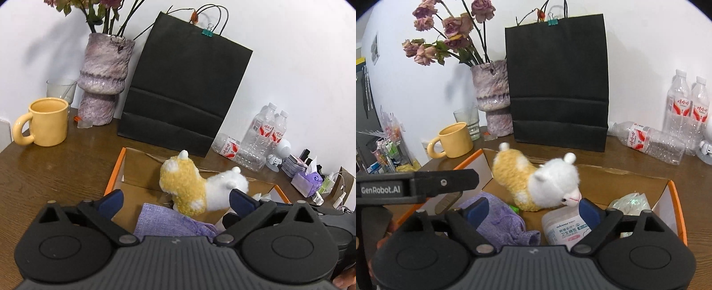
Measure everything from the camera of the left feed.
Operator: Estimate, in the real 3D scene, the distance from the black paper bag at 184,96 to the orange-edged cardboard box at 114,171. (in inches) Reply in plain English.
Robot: Just about 10.6 inches.
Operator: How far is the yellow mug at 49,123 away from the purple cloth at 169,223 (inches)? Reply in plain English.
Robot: Approximately 11.2 inches.
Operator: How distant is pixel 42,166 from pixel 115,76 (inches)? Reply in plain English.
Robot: I'd say 10.3 inches.
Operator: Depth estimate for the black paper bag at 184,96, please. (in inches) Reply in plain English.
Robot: It's 15.4 inches away.
